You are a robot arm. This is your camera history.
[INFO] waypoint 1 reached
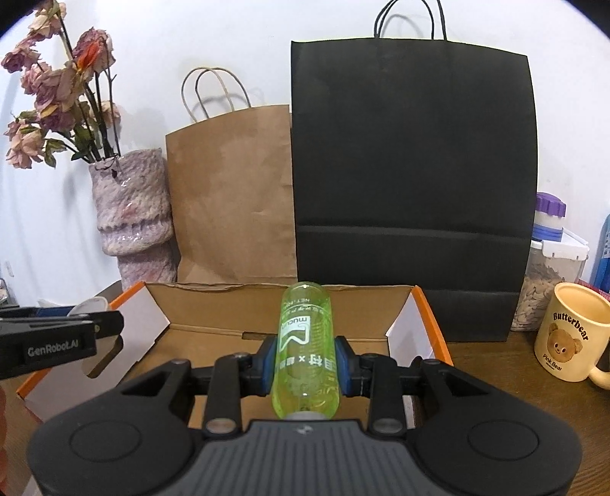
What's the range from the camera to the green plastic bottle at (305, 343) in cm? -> It's roughly 12 centimeters from the lens.
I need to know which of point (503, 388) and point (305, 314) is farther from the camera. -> Point (503, 388) is more distant.
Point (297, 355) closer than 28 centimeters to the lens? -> yes
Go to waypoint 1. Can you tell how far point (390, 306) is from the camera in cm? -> The camera is 28 centimeters from point (390, 306).
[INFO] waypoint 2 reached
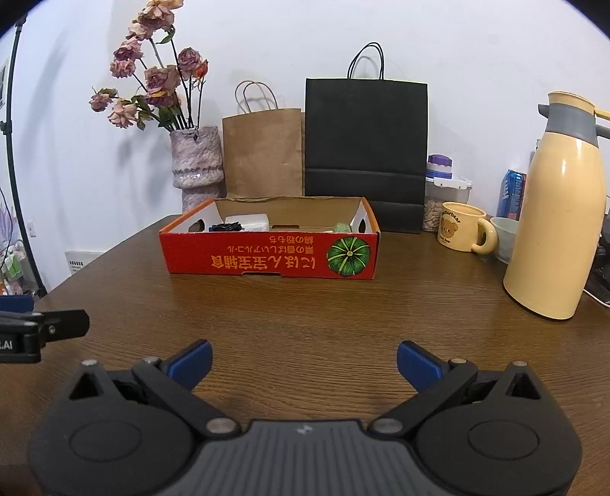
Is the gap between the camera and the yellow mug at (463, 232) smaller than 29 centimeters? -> no
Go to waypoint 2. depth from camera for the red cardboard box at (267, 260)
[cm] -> About 40 centimeters.
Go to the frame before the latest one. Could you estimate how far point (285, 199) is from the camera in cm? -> It's 33 centimeters away.
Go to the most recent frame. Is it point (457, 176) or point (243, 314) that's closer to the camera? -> Should be point (243, 314).
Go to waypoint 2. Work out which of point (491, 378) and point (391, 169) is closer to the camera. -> That's point (491, 378).
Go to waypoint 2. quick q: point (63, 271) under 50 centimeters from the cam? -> no
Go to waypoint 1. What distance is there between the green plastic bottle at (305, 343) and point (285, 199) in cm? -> Around 24 centimeters, point to point.
